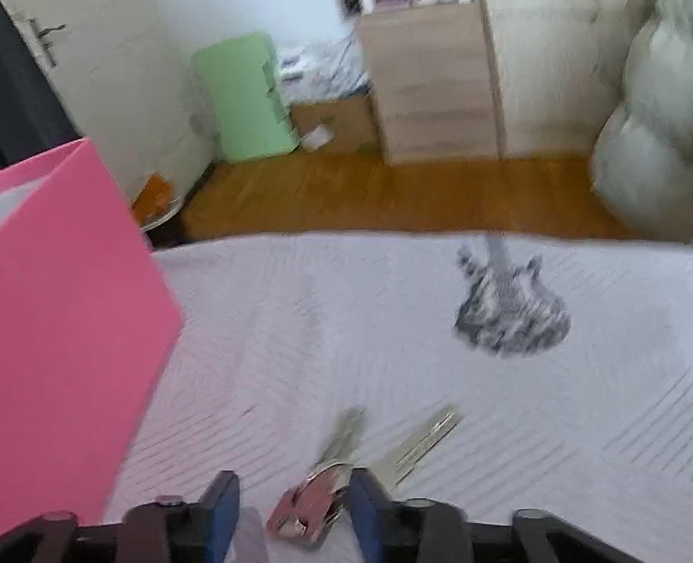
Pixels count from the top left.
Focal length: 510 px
Prompt: please estimate depth for the spot at pixel (114, 309)
(A) 0.110 m
(B) 0.200 m
Response: (B) 0.200 m

Prompt: How far does the spot at pixel (450, 135) sit from the spot at pixel (352, 555)?
(A) 2.850 m
(B) 4.310 m
(C) 1.885 m
(D) 1.246 m
Response: (C) 1.885 m

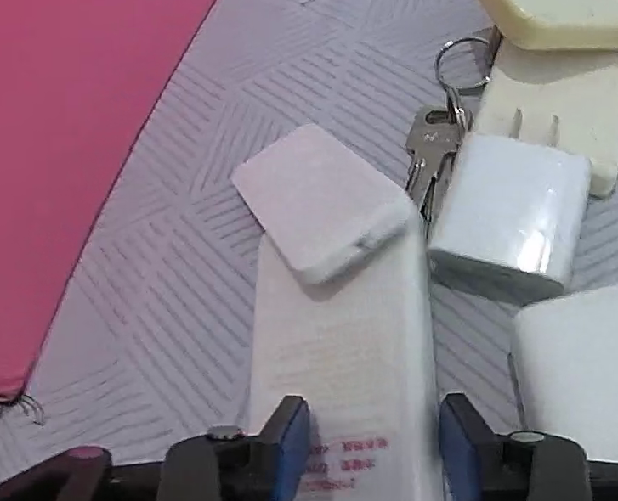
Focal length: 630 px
Prompt: please estimate depth for the spot at pixel (545, 106)
(A) 0.122 m
(B) 0.202 m
Response: (B) 0.202 m

Prompt: How far does the spot at pixel (545, 106) sit from the spot at pixel (169, 484)?
(A) 0.176 m
(B) 0.373 m
Response: (A) 0.176 m

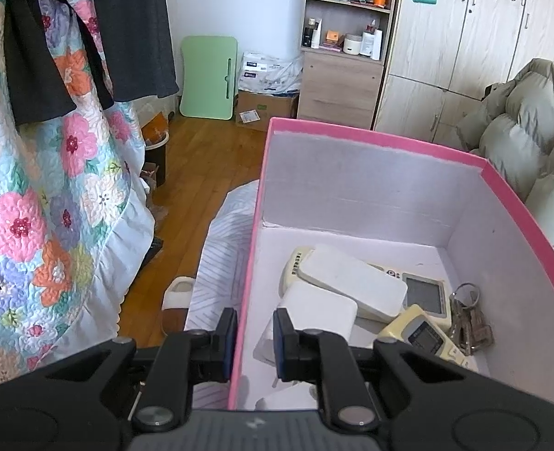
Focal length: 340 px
Prompt: please estimate depth for the spot at pixel (110, 395)
(A) 0.013 m
(B) 0.029 m
(C) 0.063 m
Response: (C) 0.063 m

Prompt: How far does the spot at pixel (55, 352) sit from the spot at pixel (175, 4)?
(A) 1.384 m
(B) 2.102 m
Response: (B) 2.102 m

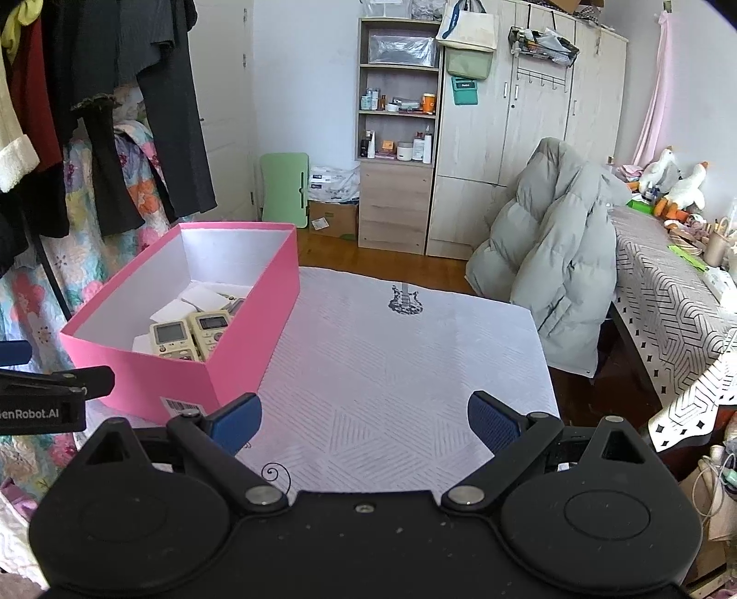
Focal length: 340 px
Prompt: please estimate depth for the spot at pixel (612, 369)
(A) 0.201 m
(B) 0.413 m
(C) 0.846 m
Response: (C) 0.846 m

Prompt: How far does the spot at pixel (398, 239) sit from the spot at pixel (322, 361)?
(A) 3.157 m
(B) 1.916 m
Response: (B) 1.916 m

